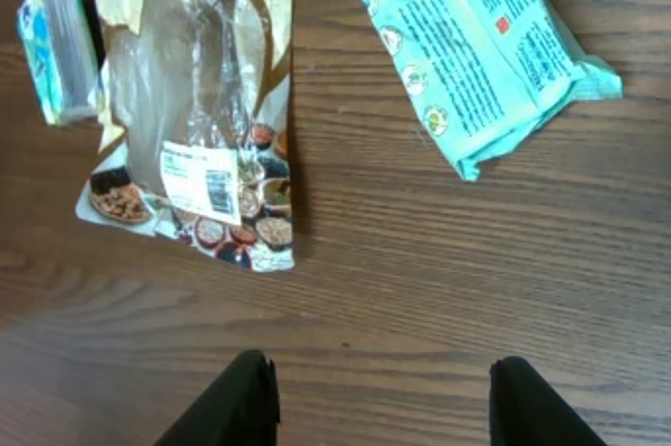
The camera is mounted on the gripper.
Tell me whether the jaws would still fall short of the green packet at pixel 493,65 once pushed 7.6 cm along their axis.
=> yes
how much to move the arm left or right and up or down so it lines up with the green packet at pixel 493,65
Answer in cm. Use a full sentence.
=> Move 3.5 cm to the right and 0.1 cm up to align with the green packet at pixel 493,65.
